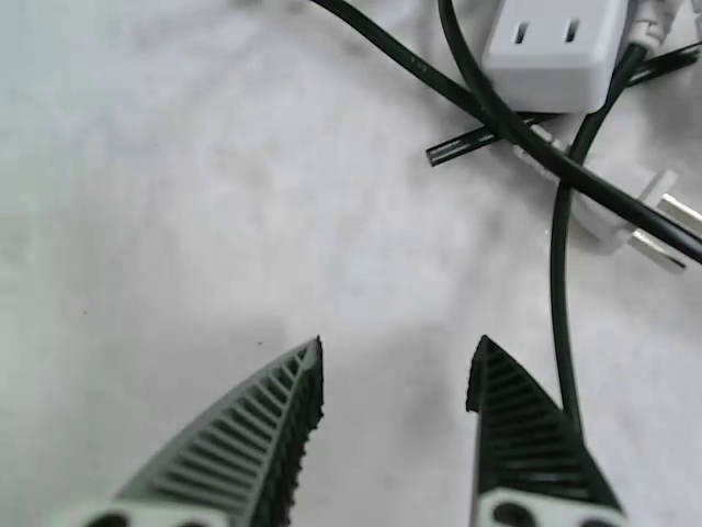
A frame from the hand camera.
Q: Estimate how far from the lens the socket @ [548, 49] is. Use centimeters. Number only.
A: 12.0
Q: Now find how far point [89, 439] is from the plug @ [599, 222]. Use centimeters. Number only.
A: 14.7
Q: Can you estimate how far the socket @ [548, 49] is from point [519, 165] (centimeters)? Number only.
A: 2.8
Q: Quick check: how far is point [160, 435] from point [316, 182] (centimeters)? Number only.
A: 8.1
